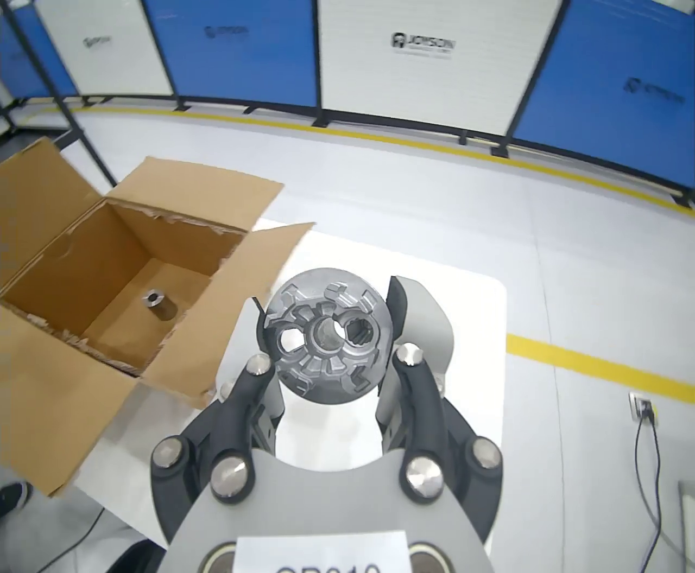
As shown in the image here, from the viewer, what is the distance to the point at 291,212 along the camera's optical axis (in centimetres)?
158.0

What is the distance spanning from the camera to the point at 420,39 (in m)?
1.600

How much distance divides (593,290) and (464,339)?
1.368m

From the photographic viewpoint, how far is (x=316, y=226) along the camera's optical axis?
1515 mm

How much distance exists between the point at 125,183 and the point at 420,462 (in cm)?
61.9

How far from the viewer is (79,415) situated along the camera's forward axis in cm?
23.8

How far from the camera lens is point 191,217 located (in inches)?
15.91

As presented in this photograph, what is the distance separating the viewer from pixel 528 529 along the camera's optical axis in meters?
0.737

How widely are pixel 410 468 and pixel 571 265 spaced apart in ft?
5.935

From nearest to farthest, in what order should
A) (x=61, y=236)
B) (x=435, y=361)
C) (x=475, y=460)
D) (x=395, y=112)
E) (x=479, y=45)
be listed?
(x=475, y=460) < (x=435, y=361) < (x=61, y=236) < (x=479, y=45) < (x=395, y=112)

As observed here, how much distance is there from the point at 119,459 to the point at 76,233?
0.371 metres

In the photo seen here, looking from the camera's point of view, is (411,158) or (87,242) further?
(411,158)

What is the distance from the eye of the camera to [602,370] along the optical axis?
1.045 metres

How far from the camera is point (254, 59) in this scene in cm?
201.4

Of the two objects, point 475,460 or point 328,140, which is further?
point 328,140

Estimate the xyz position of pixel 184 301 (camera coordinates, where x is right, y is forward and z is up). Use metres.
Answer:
(-0.299, 0.499, -0.016)

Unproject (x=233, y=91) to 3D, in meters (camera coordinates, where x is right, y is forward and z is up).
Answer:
(-0.987, 2.279, 1.888)

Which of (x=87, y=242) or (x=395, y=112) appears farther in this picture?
(x=395, y=112)

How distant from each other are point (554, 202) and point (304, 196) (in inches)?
65.49

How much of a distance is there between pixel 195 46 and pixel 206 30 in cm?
19.2

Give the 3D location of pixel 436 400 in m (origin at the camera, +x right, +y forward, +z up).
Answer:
(0.029, 0.079, -0.032)

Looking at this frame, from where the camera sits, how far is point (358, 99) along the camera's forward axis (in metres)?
2.027

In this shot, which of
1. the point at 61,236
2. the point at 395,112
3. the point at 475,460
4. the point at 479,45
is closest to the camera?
the point at 475,460
